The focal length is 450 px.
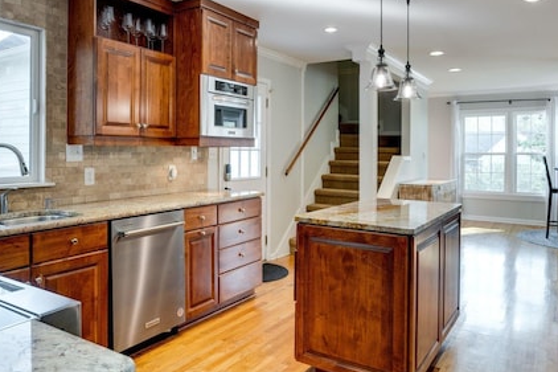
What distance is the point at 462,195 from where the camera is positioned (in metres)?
8.55

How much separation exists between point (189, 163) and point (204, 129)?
0.68m

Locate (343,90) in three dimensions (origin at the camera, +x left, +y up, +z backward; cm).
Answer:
(-114, 171, -806)

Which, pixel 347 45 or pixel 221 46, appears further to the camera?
pixel 347 45

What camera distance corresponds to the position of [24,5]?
8.90 ft

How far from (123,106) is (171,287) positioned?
128 cm

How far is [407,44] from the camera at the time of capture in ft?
15.5

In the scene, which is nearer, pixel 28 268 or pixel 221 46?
pixel 28 268

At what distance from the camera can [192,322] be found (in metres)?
3.39

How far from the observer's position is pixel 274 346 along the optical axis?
307cm

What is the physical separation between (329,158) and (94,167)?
425cm

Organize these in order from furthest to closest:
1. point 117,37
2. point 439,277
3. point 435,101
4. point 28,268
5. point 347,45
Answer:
point 435,101
point 347,45
point 117,37
point 439,277
point 28,268

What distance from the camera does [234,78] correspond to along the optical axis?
3.71 meters

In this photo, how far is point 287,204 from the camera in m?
5.70

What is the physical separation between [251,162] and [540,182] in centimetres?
554

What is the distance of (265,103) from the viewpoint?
16.7ft

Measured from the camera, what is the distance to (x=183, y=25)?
3.41 meters

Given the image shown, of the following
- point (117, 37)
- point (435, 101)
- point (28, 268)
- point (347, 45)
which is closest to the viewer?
point (28, 268)

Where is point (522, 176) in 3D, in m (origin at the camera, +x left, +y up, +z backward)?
(-4.19, 0.18, -8.04)

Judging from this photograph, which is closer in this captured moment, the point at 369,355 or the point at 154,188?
the point at 369,355

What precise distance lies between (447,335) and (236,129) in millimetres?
2183

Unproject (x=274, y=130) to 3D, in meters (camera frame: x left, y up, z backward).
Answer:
(0.06, 0.66, -5.31)

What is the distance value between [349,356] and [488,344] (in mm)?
1221
